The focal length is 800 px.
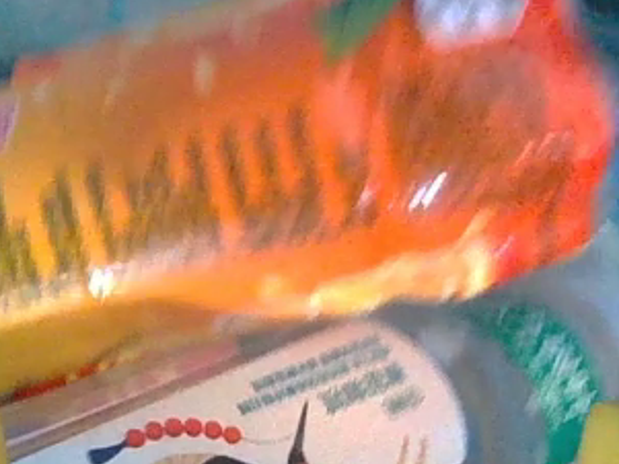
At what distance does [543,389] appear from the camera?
0.17 meters

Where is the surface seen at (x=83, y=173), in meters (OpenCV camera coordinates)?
(-0.036, -0.009, 0.126)

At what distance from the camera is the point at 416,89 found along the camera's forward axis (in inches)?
4.67

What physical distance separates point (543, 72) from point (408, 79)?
20 mm

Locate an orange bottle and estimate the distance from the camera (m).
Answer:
(216,191), 0.125 m

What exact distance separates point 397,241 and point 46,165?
2.25 inches

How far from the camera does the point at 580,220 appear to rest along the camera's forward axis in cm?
12.8

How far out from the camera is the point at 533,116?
0.12m

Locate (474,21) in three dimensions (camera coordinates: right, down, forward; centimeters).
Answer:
(2.4, -3.1, 11.7)

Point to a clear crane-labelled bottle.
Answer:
(278, 448)

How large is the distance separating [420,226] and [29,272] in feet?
0.20

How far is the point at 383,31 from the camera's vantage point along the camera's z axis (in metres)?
0.12

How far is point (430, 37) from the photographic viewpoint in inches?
4.64

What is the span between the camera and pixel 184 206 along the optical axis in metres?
0.12

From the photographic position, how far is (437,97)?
0.388 feet

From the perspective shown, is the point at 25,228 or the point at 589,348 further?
the point at 589,348

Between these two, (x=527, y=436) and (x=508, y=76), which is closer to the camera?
(x=508, y=76)

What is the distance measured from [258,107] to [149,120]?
0.71 inches
